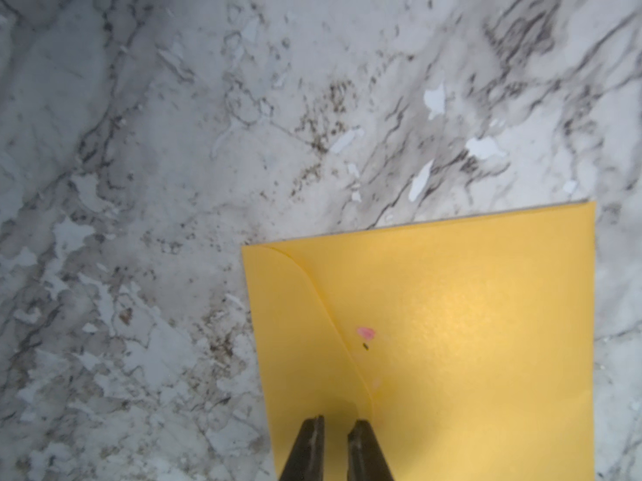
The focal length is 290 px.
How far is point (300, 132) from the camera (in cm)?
8.7
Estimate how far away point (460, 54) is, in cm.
8.3
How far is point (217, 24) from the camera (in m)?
0.084
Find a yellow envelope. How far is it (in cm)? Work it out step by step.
Position in the image: (453, 338)
Endpoints: (259, 362), (592, 361)
Size in the image = √((592 − 259)² + (362 − 361)²) = 333 px
True size ≈ 10.7 cm
Distance = focal length × true size / size in the image = 290 × 10.7 / 333 = 9.3 cm
